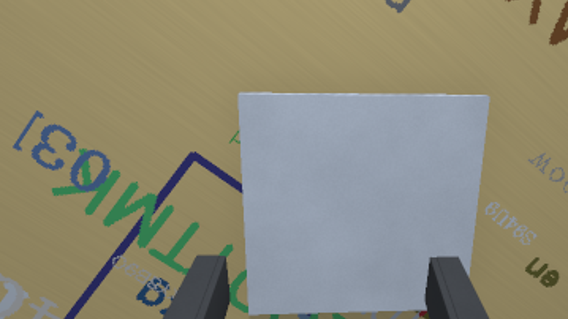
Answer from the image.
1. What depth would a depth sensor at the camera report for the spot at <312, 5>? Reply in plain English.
Relative to the camera, the spot at <312, 5> sits at a depth of 14.9 cm.
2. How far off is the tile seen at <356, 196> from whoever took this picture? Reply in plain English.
The camera's distance to the tile seen at <356, 196> comes out to 16.5 cm.
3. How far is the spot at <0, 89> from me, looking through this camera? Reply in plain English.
The spot at <0, 89> has a depth from the camera of 16.6 cm.
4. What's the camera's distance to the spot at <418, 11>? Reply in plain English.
The spot at <418, 11> lies at roughly 14.7 cm from the camera.
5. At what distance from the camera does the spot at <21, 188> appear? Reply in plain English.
The camera's distance to the spot at <21, 188> comes out to 17.7 cm.
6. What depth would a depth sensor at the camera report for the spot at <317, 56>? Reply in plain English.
The spot at <317, 56> has a depth from the camera of 15.4 cm.
